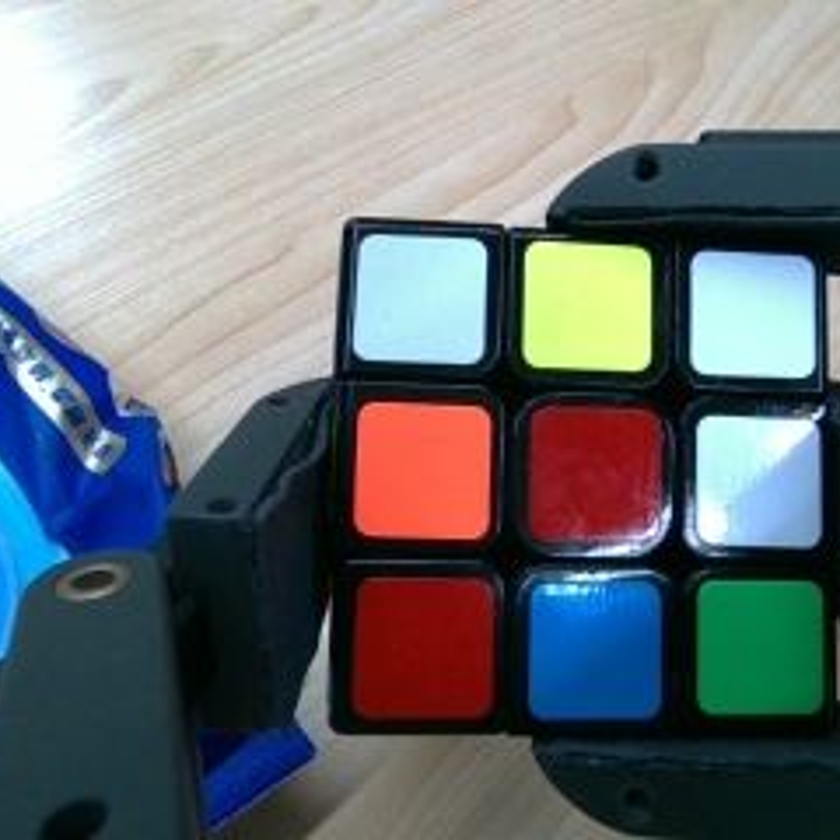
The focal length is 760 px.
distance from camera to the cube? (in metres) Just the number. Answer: 0.088
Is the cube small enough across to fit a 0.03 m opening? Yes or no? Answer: Yes
